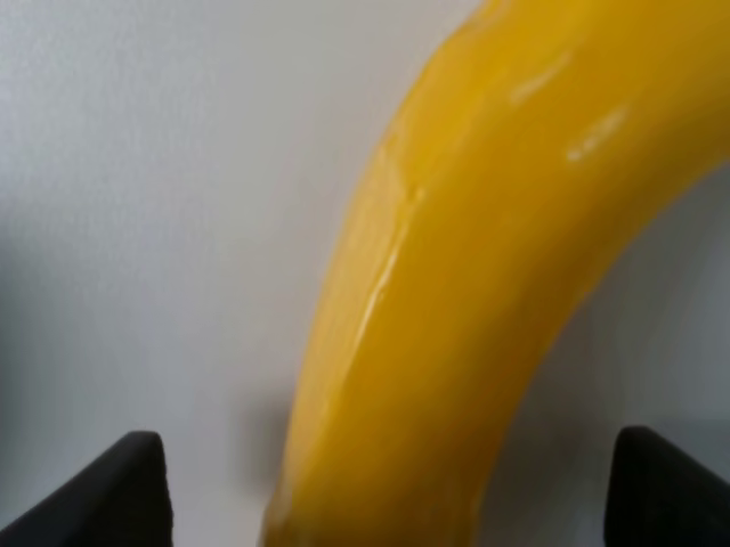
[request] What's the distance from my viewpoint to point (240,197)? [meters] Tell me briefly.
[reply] Estimated at 0.126 meters.
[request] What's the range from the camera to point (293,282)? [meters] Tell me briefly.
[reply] Somewhere near 0.130 meters.
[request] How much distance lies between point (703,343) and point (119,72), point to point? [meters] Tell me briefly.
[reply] My estimate is 0.115 meters.
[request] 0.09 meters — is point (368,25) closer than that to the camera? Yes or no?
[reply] no
